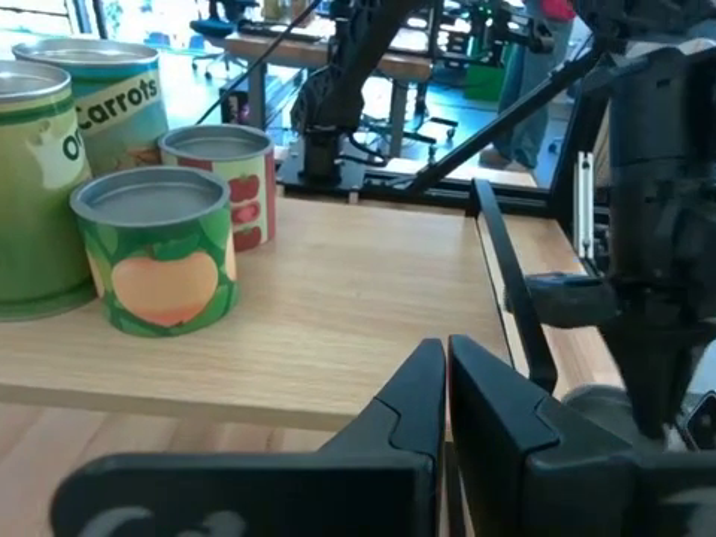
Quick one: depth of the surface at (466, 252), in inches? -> About 13.0 inches.
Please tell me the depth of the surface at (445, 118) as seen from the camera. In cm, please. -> I'd estimate 363.4 centimetres.
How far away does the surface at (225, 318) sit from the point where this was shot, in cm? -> I'd say 25.1 centimetres.
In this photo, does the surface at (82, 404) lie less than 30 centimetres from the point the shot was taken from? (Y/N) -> Y.
